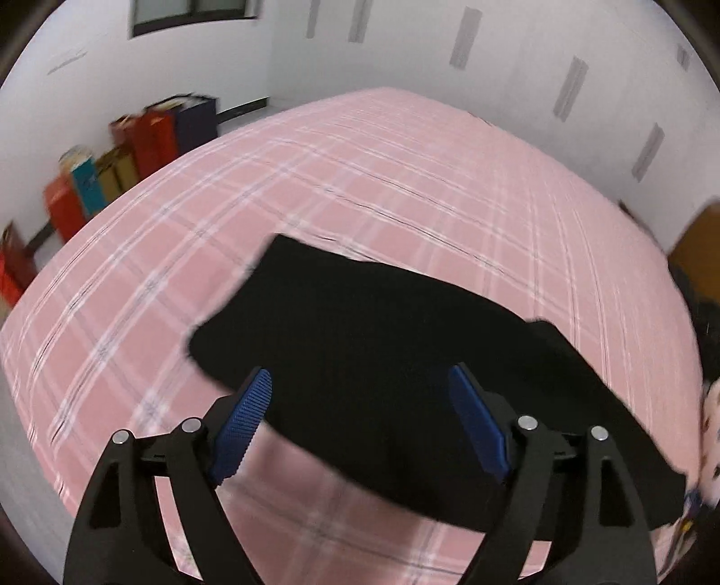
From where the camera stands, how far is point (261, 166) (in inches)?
14.87

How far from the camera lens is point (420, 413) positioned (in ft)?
0.64

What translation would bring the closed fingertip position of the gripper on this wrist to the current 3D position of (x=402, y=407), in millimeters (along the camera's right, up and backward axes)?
(31, -51, -67)

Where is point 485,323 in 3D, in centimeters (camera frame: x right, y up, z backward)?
(11.4, -2.8, -23.9)

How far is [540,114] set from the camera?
122.8 cm

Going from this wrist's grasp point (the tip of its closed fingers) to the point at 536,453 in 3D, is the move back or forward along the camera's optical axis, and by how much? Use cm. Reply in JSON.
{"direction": "back", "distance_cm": 7.6}

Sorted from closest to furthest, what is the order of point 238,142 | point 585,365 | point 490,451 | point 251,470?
point 490,451 → point 251,470 → point 585,365 → point 238,142

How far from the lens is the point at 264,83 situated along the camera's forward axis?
1802 millimetres

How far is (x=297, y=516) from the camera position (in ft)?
0.45

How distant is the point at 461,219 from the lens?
378mm

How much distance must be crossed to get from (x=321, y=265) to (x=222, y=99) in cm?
226.3

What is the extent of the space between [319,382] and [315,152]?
0.39m

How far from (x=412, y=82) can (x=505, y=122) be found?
66.8 centimetres

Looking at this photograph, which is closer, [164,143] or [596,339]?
[596,339]

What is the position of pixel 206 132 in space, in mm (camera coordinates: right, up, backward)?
(-878, 902, -1190)

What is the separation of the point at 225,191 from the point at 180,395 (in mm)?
271

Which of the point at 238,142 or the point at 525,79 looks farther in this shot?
the point at 525,79

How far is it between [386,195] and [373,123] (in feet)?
1.12

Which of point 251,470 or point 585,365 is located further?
point 585,365

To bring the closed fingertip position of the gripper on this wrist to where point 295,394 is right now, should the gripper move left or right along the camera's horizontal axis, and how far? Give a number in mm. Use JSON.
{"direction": "left", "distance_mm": 49}

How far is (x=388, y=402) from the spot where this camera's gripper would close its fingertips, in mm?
85

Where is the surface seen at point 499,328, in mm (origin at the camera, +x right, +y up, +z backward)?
(127, -33, -236)

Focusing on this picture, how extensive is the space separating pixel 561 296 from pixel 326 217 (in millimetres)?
339

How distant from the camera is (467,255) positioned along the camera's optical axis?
12.93 inches

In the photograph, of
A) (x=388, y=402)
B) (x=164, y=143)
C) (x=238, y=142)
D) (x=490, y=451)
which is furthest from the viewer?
(x=164, y=143)

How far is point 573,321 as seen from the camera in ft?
0.98

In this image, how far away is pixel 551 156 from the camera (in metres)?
1.36
